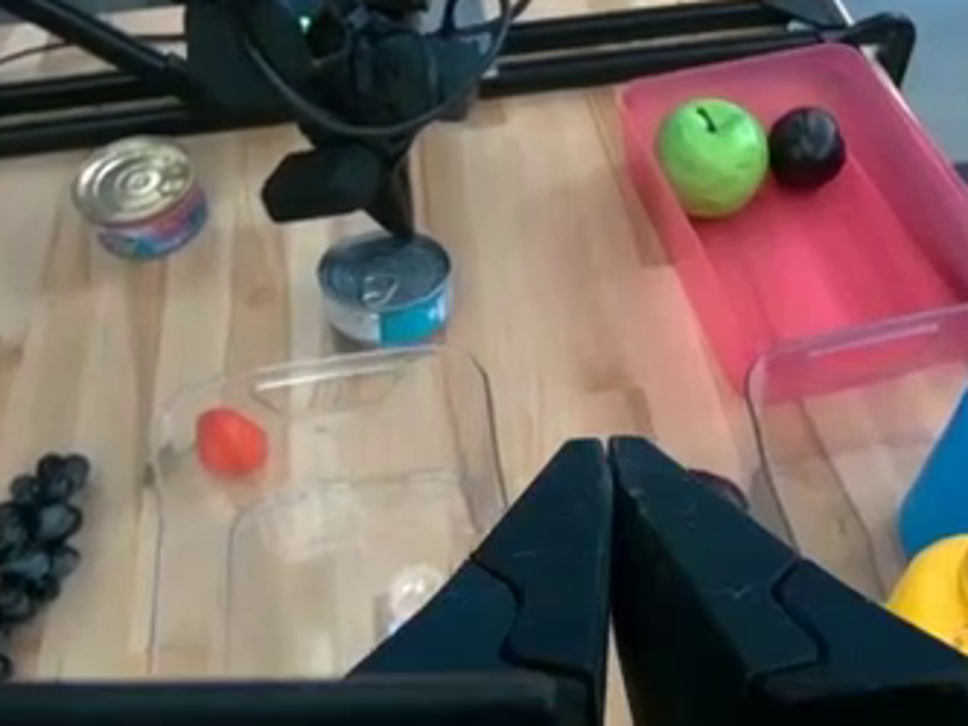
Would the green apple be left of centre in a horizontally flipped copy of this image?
yes
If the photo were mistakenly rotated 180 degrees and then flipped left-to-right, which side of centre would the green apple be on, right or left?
right
